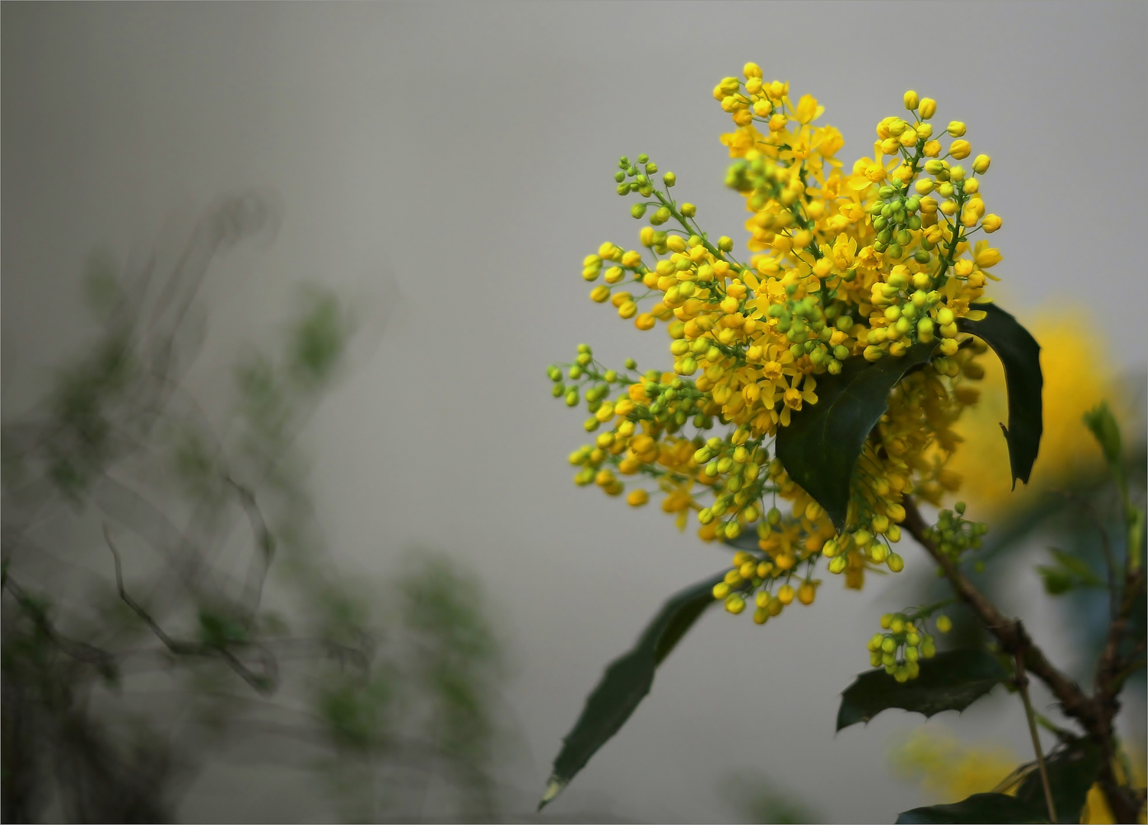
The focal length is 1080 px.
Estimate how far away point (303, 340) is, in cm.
25.8
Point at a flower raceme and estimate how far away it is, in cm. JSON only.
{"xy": [792, 334], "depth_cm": 12.9}
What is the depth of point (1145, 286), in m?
0.278
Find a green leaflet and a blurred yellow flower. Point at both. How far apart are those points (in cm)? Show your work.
Green leaflet: at (626, 683), depth ≈ 16.1 cm
Blurred yellow flower: at (1061, 417), depth ≈ 21.4 cm
Difference across the image ≈ 9.7 cm
Depth difference = 21.4 − 16.1 = 5.3 cm
Distance = √(difference across the image² + depth difference²) = √(9.7² + 5.3²) = 11.1 cm
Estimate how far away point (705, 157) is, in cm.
29.4
